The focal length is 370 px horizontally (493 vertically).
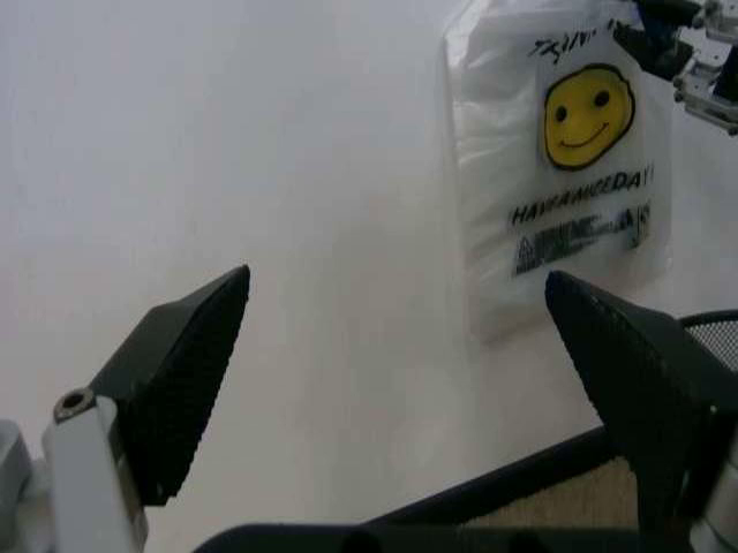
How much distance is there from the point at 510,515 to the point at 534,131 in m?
0.415

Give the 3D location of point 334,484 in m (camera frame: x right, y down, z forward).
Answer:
(-0.044, 0.214, 0.519)

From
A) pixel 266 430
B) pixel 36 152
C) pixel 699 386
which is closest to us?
pixel 699 386

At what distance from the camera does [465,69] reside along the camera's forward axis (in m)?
0.403

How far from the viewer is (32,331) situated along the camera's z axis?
410 millimetres

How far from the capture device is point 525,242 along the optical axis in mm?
458

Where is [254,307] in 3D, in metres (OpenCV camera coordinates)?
(-0.133, 0.025, 0.445)

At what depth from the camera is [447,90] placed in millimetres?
417

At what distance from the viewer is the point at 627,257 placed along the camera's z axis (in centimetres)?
49.4

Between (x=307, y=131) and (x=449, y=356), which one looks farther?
(x=449, y=356)

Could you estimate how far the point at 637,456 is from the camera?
0.087 m

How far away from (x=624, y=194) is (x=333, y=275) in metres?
0.374

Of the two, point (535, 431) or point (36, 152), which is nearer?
point (36, 152)

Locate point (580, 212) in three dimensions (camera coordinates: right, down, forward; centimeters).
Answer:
(26.8, -6.3, 46.5)

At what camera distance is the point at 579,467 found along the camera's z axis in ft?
1.878

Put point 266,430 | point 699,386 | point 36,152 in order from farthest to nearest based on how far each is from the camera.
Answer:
point 266,430, point 36,152, point 699,386

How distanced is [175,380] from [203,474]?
466mm

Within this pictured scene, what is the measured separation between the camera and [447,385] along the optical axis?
1.683 feet

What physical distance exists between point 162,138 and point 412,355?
0.347 metres

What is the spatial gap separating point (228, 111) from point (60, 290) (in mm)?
237

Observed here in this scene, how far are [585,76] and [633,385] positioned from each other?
444 mm

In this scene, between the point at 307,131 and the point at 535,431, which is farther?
the point at 535,431

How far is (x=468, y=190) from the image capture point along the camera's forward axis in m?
0.429
